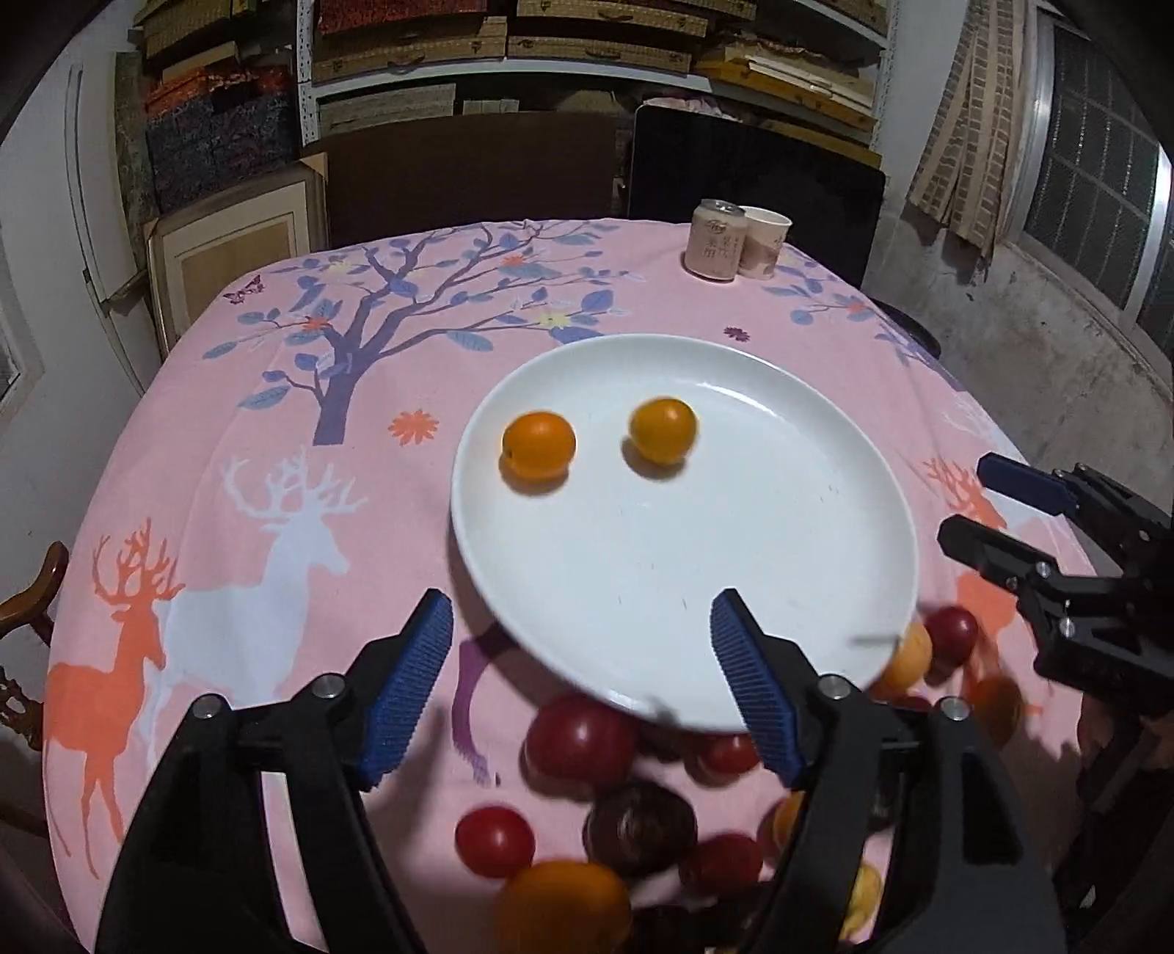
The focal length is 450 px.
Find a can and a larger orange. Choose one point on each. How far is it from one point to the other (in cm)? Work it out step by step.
Can: at (719, 227), depth ≈ 42.4 cm
Larger orange: at (540, 442), depth ≈ 22.4 cm
Offset across the image ≈ 31.4 cm
Depth offset = 42.4 − 22.4 = 20.0 cm
Total distance = √(offset across the image² + depth offset²) = √(31.4² + 20.0²) = 37.2 cm
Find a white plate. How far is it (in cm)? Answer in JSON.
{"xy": [605, 571], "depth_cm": 21.0}
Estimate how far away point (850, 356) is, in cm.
38.8
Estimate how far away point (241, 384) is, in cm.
29.4
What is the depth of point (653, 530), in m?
0.23
